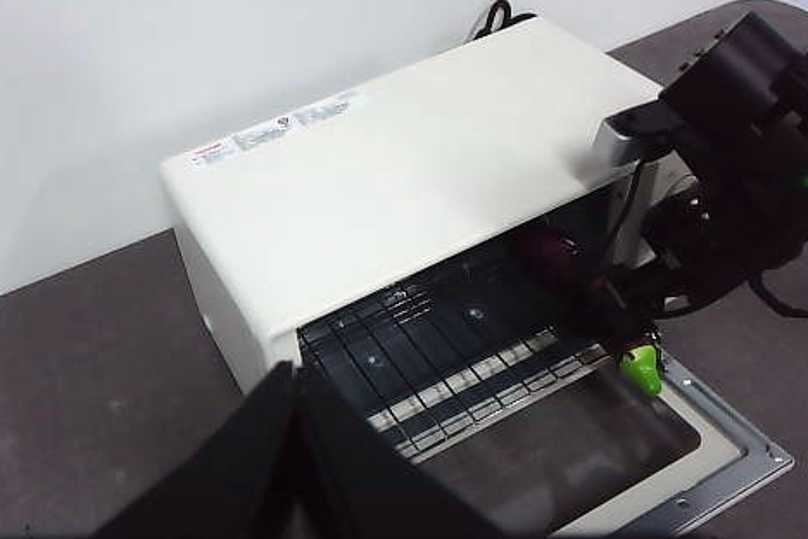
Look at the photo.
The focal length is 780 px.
Prompt: In a straight line, how far is the oven located at (404, 177) from the fingertips? Roughly is fine.
Response: Around 0.44m, I'd say.

